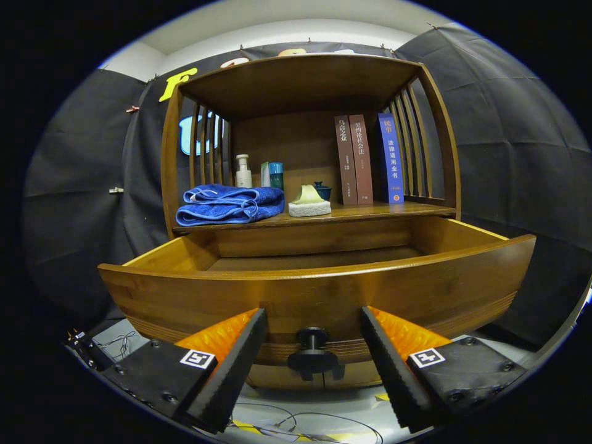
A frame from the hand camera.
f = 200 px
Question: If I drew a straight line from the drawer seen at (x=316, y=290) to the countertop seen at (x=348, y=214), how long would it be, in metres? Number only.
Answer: 0.207

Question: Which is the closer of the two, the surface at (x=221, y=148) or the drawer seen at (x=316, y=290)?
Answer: drawer seen at (x=316, y=290)

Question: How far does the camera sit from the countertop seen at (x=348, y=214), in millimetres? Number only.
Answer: 313

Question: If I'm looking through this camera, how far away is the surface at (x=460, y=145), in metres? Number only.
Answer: 0.605

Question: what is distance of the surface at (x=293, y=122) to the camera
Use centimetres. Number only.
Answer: 59.1

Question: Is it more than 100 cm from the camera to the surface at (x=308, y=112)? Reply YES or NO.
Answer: NO

